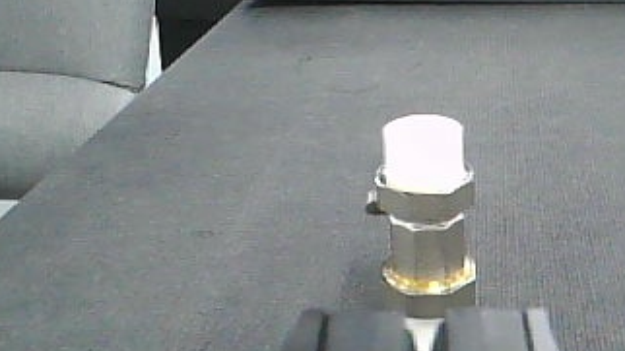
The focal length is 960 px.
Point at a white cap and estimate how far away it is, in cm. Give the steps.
Position in the image: (422, 144)
Opposite edges: (383, 154), (462, 154)
Size in pixels = 462 - 383 = 79 px
Real size ≈ 3.2 cm
Depth = focal length · real size / size in pixels = 960 · 3.2 / 79 = 38.9 cm
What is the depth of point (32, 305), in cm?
43.2
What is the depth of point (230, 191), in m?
0.547
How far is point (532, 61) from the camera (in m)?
0.776
